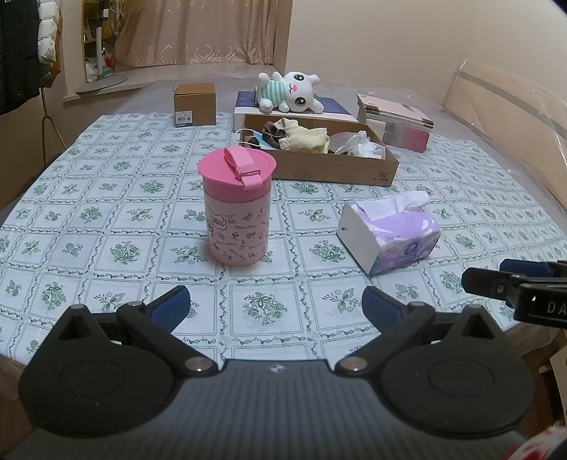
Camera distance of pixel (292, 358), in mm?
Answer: 260 mm
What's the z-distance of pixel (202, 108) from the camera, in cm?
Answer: 68.1 cm
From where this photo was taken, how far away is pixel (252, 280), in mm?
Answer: 337 mm
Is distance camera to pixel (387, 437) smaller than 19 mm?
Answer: no
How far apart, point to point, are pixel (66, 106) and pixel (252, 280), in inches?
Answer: 72.5 in
